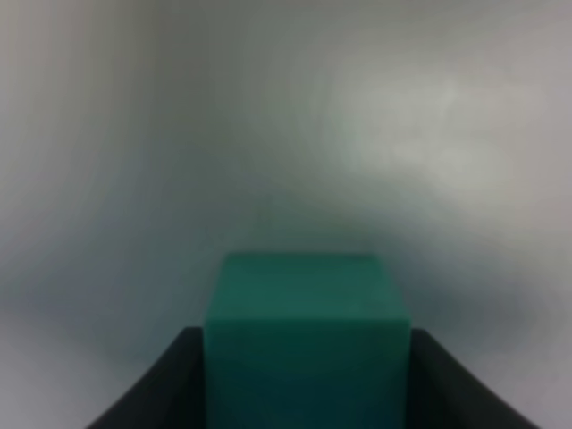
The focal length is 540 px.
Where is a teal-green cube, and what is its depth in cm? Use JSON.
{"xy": [307, 331], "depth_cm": 10.6}
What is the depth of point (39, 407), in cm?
15.4
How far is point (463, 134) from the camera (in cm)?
13.1
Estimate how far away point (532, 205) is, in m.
0.135
